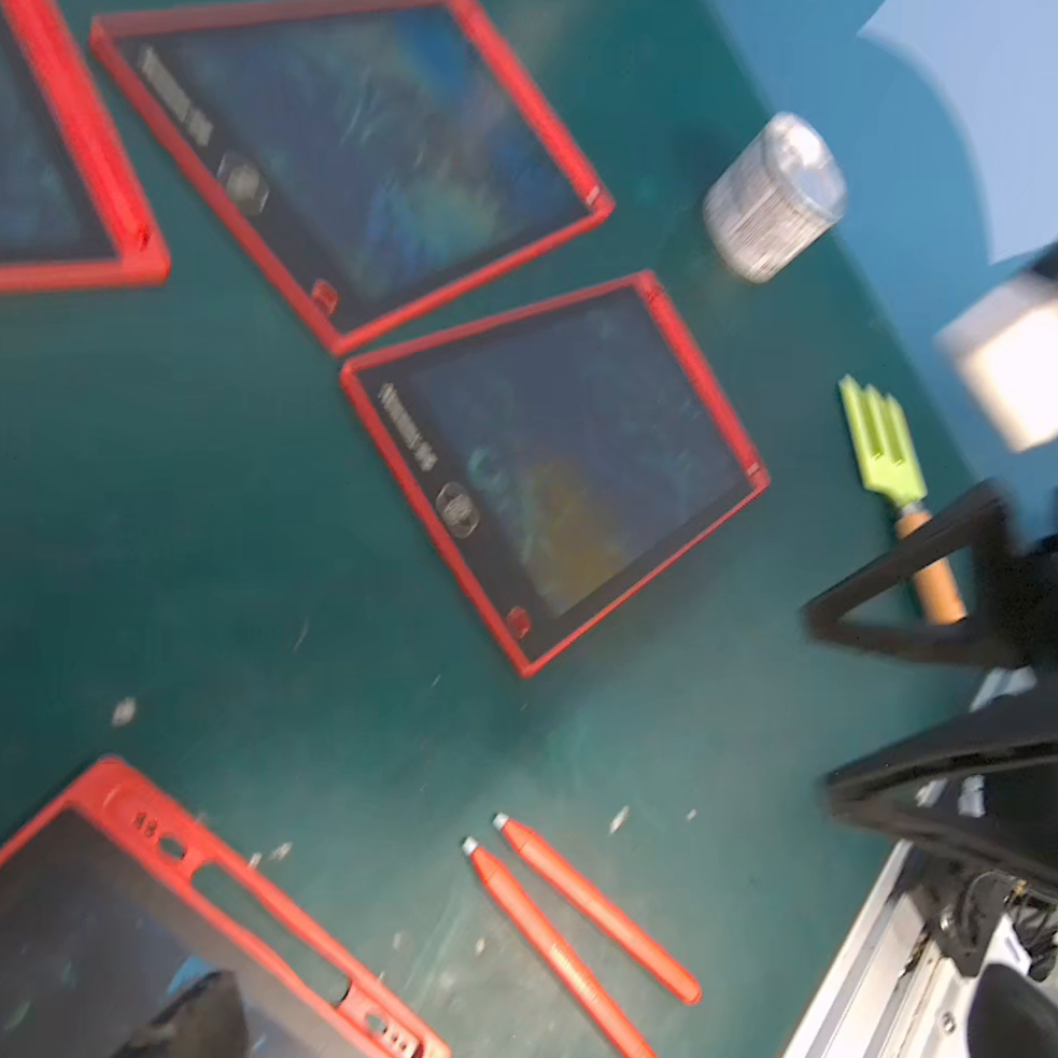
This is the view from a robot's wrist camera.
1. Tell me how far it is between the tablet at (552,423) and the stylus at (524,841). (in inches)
approx. 7.0 in
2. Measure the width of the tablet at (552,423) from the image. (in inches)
approx. 5.5 in
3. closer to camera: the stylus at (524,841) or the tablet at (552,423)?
the stylus
